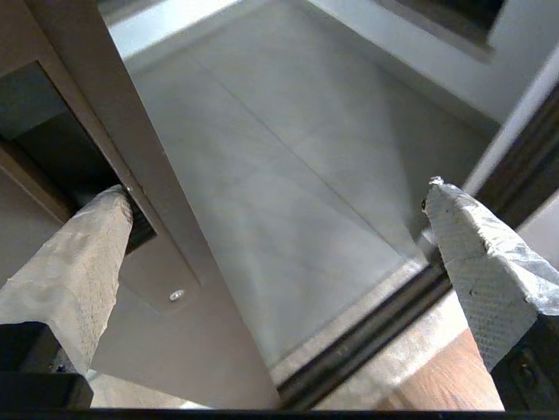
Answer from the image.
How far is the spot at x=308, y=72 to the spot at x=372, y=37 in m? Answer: 0.28
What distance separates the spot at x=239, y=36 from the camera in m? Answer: 1.63
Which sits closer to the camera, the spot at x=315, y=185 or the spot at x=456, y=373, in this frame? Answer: spot at x=456, y=373
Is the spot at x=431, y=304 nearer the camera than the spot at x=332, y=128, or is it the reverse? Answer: spot at x=431, y=304
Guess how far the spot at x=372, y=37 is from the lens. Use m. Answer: 1.54
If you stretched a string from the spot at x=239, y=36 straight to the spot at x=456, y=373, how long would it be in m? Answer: 1.47
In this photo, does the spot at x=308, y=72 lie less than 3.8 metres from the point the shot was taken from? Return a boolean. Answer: True
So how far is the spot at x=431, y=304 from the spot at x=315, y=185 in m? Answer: 0.52
